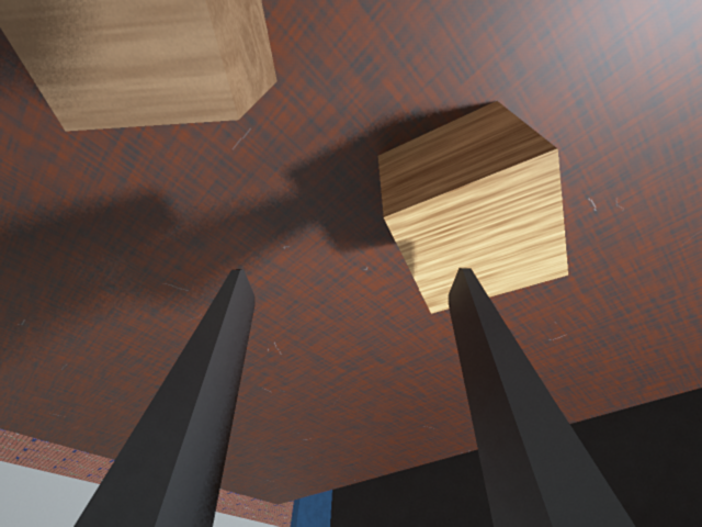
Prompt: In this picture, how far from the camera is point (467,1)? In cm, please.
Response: 10.1 cm.

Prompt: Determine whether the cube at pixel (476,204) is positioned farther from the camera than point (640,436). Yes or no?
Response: No.

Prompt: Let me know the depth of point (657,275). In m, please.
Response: 0.172 m.

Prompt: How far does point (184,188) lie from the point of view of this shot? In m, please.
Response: 0.147 m.

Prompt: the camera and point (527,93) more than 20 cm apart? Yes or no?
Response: No.

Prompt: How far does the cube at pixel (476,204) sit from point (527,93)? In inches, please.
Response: 2.3 in.

